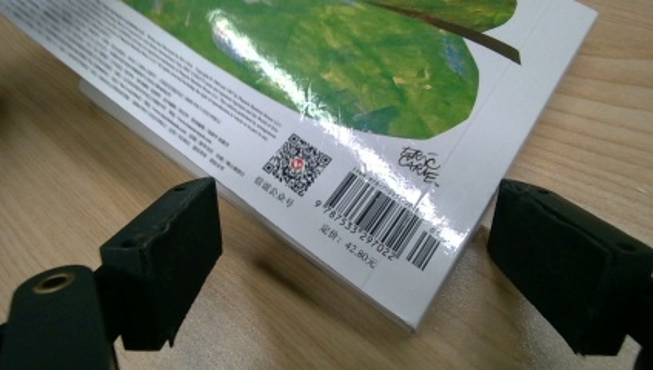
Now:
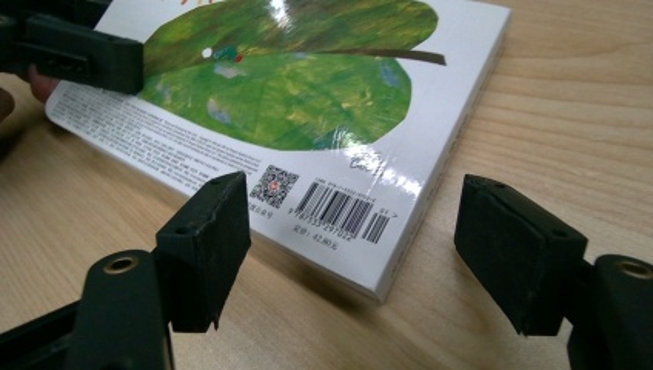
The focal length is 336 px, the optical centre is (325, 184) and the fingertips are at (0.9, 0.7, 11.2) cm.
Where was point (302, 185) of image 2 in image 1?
[335, 173]
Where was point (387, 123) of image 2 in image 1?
[447, 119]
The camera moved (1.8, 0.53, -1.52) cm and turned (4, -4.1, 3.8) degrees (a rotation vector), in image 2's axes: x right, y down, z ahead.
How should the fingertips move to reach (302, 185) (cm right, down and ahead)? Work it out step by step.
Same point in image 1: (335, 173)
Lens distortion: small
With the camera's turn undone = (335, 173) rotated by (-4, 4.1, -3.8) degrees = (359, 195)
Parallax in x = 359 − 302 = 57 px
Pixels from centre = 359 − 325 = 34 px
Depth = (focal length × move right − pixels from centre × move ahead) / parallax = (336 × 1.8 − 34 × (-1.52)) / 57 = (604.8 − (-51.68)) / 57 = 656.48 / 57 = 11.5 cm
Right of the camera = (x − centre x) × depth / focal length = (302 − 325) × 11.5 / 336 = -0.8 cm
Down from the camera = (y − centre y) × depth / focal length = (185 − 184) × 11.5 / 336 = 0.0 cm
From the fingertips = (right, down, depth) − fingertips = (-0.8, 0.0, 11.5) − (0.9, 0.7, 11.2) = (-1.7, -0.7, 0.3) cm
Would closing now pinch that exact spot? yes
